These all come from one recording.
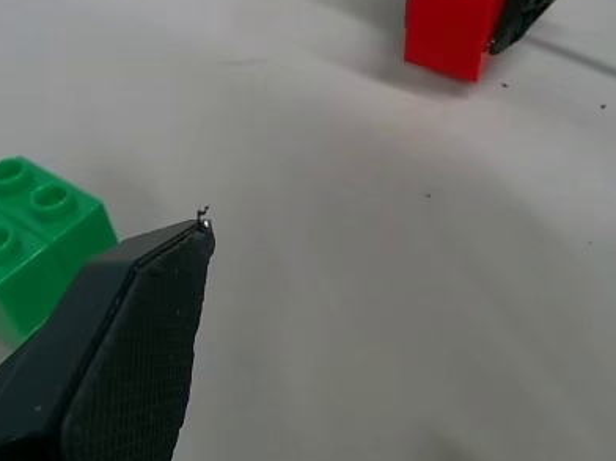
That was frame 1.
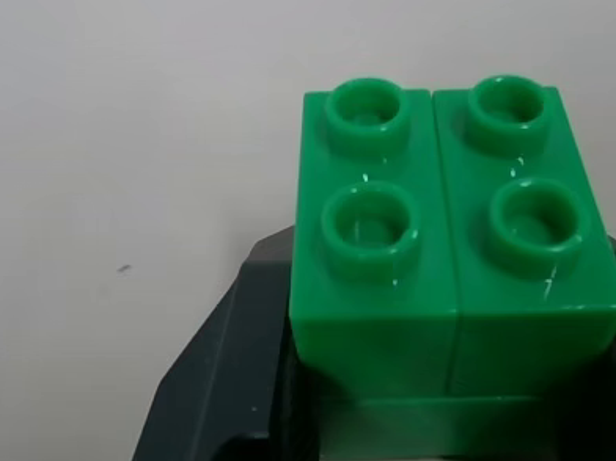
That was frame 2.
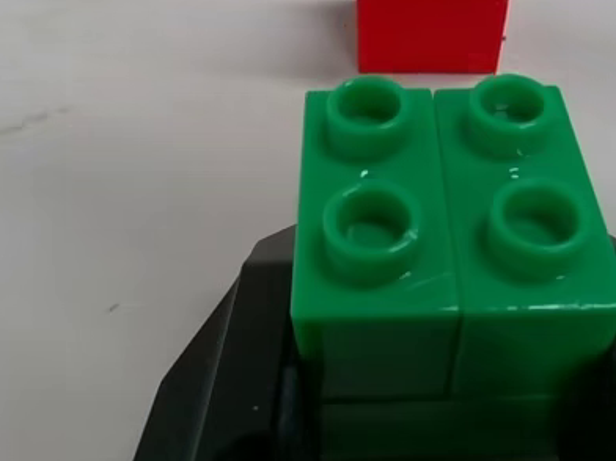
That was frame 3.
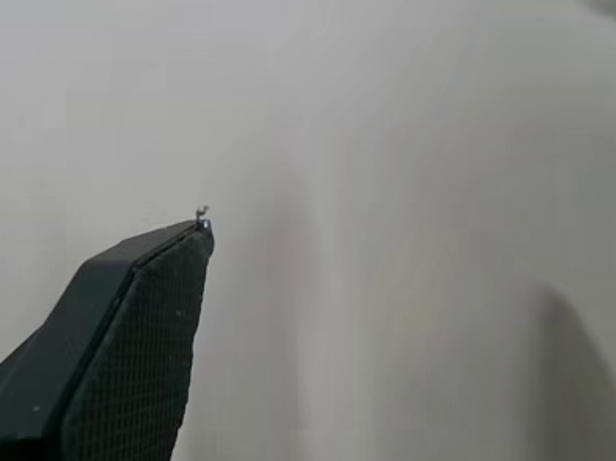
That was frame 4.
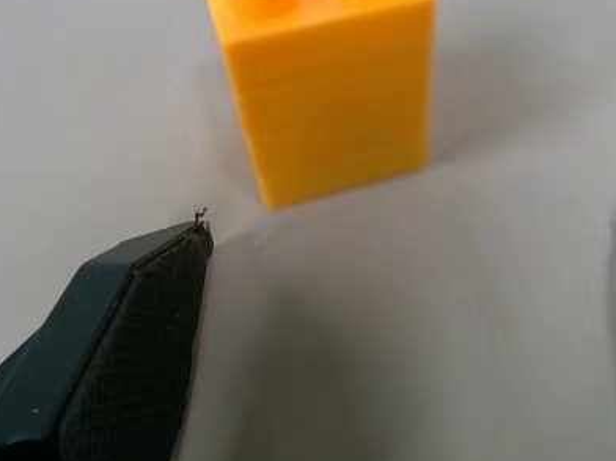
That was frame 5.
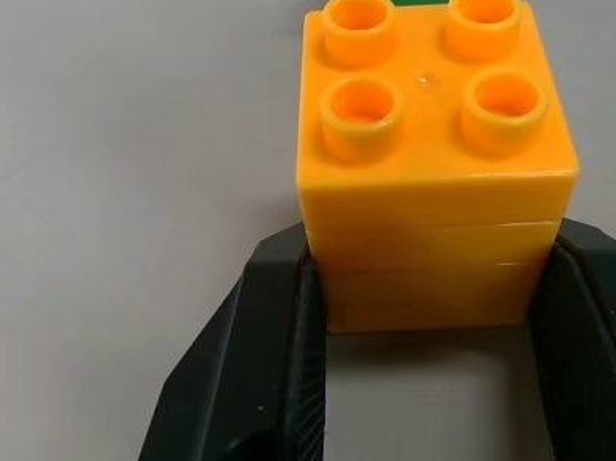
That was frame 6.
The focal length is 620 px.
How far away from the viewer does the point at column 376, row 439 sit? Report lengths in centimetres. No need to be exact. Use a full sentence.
The point at column 376, row 439 lies at roughly 9cm from the camera.
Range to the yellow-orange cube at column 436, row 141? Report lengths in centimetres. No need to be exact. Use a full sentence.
The camera's distance to the yellow-orange cube at column 436, row 141 comes out to 8cm.
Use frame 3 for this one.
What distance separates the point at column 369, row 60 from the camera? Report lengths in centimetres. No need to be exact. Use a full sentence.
From the lens, the point at column 369, row 60 is about 13cm away.
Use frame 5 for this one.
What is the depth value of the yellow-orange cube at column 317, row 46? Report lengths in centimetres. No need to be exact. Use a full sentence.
Looking through the camera, the yellow-orange cube at column 317, row 46 is about 8cm away.
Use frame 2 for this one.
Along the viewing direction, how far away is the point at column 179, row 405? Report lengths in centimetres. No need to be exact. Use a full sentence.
The camera depth at the point at column 179, row 405 is 6cm.
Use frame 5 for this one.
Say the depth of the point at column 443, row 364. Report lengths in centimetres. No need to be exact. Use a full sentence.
From the lens, the point at column 443, row 364 is about 9cm away.
